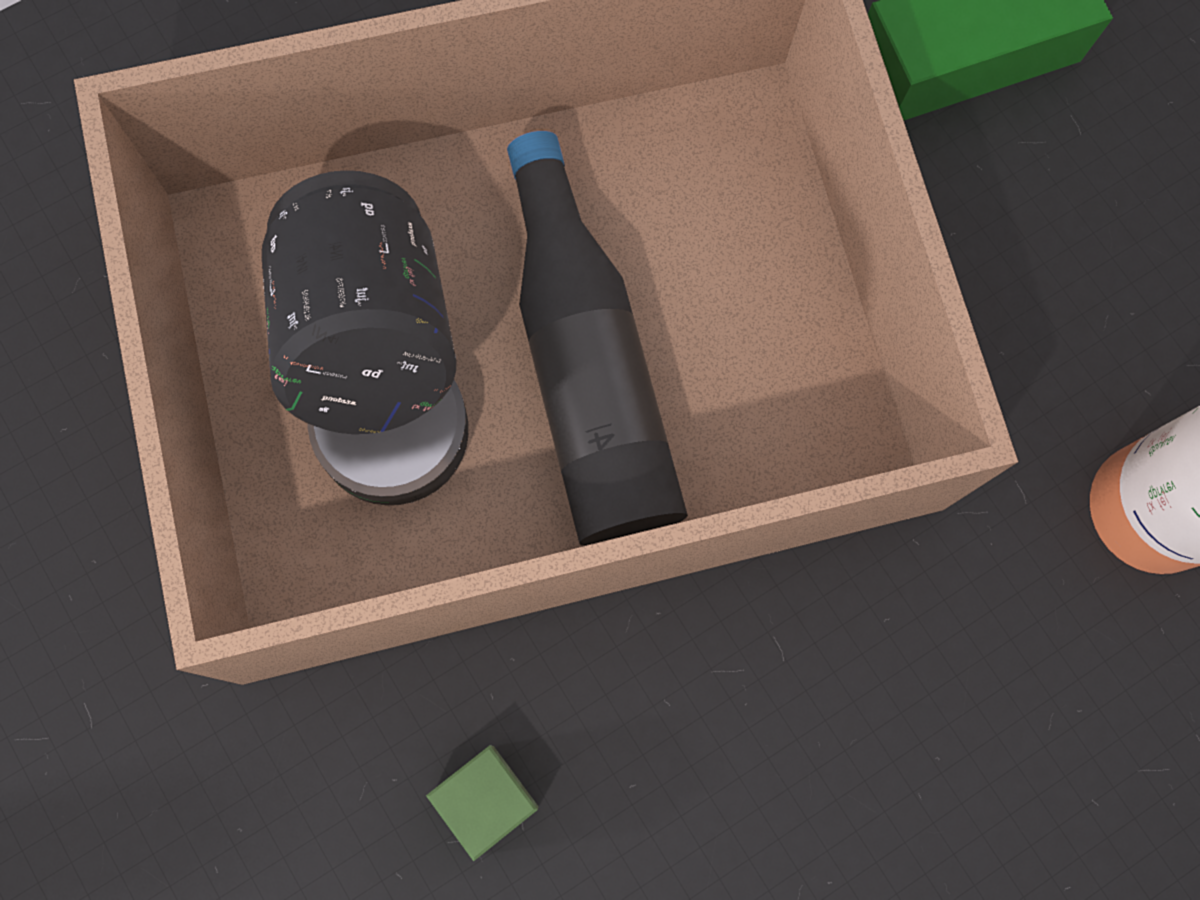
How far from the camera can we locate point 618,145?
2.495ft

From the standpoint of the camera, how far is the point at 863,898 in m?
0.666

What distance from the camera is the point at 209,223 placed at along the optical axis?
74.0 centimetres

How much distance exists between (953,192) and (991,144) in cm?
4.1

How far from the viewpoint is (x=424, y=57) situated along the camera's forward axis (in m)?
0.672

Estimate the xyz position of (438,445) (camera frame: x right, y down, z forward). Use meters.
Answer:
(-0.087, -0.002, 0.677)

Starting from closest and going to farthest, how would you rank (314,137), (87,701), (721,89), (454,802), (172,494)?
(172,494) → (454,802) → (87,701) → (314,137) → (721,89)

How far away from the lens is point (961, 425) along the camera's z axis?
632mm

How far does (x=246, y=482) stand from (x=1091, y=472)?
479mm

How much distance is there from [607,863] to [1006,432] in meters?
0.302

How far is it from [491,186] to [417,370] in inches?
7.12

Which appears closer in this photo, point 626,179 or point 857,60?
point 857,60

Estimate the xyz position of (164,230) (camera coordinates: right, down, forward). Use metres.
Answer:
(-0.245, -0.123, 0.710)

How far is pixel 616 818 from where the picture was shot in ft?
2.202

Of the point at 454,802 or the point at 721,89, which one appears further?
the point at 721,89

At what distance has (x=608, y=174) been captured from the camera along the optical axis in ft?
2.479

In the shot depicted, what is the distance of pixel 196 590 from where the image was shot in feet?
1.941
